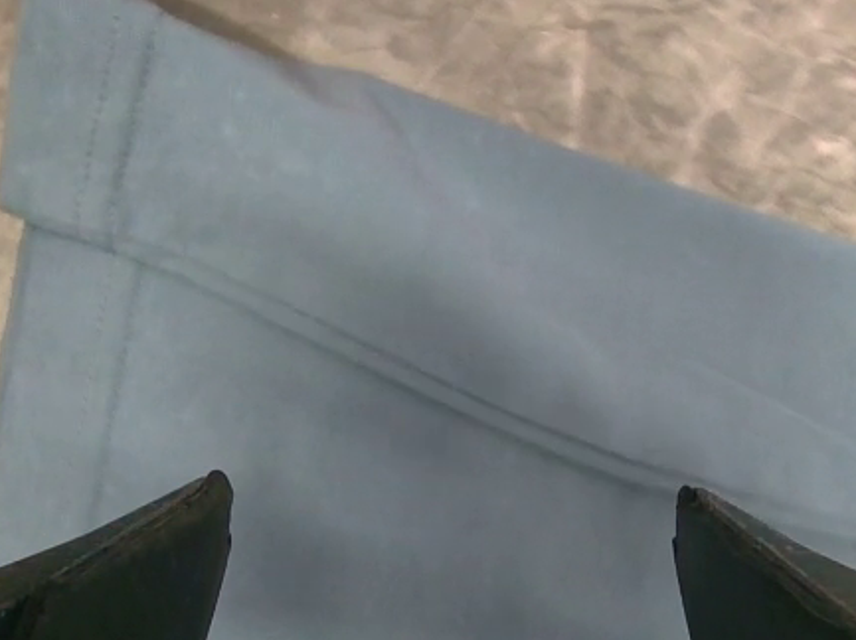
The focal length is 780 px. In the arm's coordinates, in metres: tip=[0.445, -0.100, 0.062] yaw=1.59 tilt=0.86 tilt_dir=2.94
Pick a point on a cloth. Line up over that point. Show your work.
Cloth: at (459, 344)
Where the gripper would land: (412, 468)
Offset right in the image ≈ 0.012 m
Offset up in the image ≈ 0.032 m
Image right, in the arm's axes = (cos(yaw), sin(yaw)) = (cos(1.59), sin(1.59)) = (-0.019, 1.000)
Image up, in the arm's axes = (-sin(yaw), cos(yaw)) = (-1.000, -0.019)
Move = offset right * image right + offset up * image up = 0.012 * (-0.019, 1.000) + 0.032 * (-1.000, -0.019) = (-0.032, 0.011) m
Target = tip + move = (0.445, -0.100) + (-0.032, 0.011) = (0.413, -0.089) m
Length of the move = sqrt((-0.032)^2 + 0.011^2) = 0.034 m
Lined up before the move (within 0.02 m)? 0.034 >= 0.02, so no
